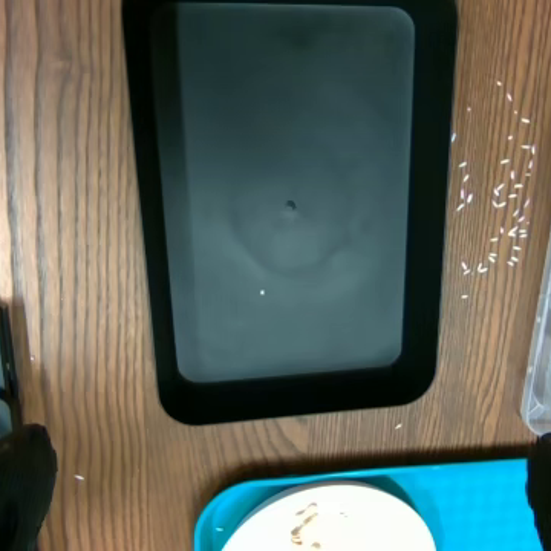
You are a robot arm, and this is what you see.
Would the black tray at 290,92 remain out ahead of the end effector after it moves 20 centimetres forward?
yes
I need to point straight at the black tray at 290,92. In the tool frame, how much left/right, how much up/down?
0.3 centimetres to the left and 3.8 centimetres up
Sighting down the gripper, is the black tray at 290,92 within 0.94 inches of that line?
no
